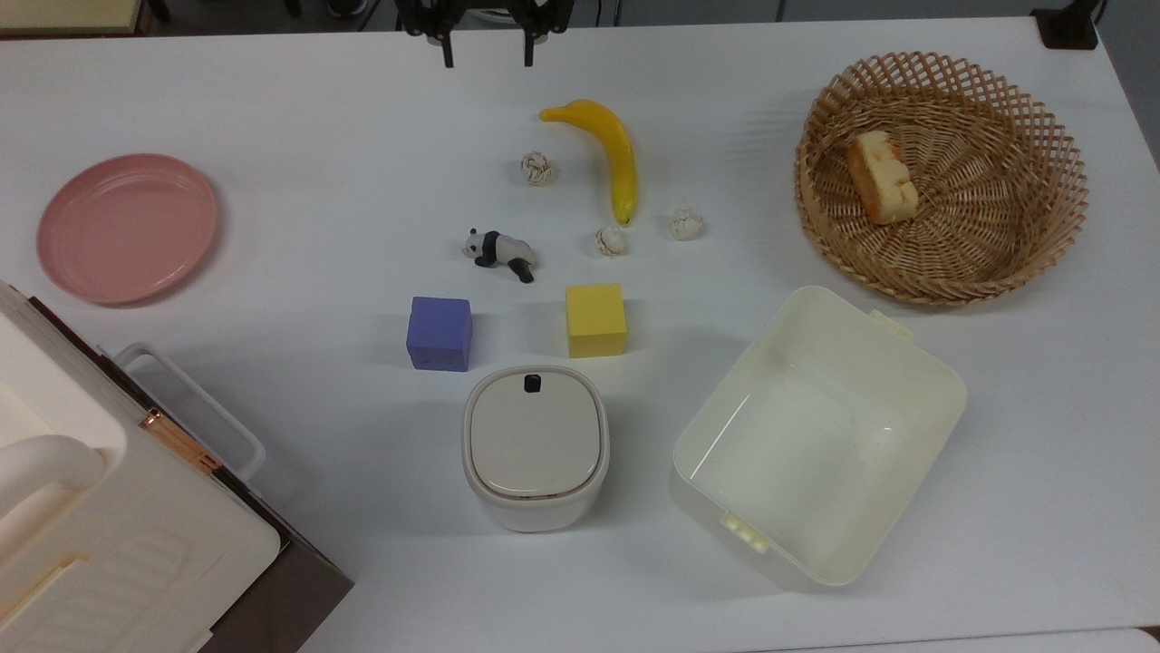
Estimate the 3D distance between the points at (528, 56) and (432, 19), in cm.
8.5
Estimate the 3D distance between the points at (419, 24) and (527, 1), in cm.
8.7
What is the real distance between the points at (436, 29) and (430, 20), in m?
0.009
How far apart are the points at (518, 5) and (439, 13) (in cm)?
7.3
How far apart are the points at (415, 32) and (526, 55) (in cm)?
9.5
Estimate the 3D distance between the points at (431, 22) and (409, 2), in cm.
3.3
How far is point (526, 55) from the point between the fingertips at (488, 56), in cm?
3.7
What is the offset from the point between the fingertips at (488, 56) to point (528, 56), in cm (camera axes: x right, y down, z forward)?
3.6, 0.4, -1.3
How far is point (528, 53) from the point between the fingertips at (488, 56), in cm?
4.0
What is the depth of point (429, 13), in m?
0.64
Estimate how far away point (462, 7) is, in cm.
61.1
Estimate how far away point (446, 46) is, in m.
0.66
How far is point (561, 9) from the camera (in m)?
0.63
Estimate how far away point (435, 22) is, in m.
0.64
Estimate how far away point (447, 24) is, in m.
0.64
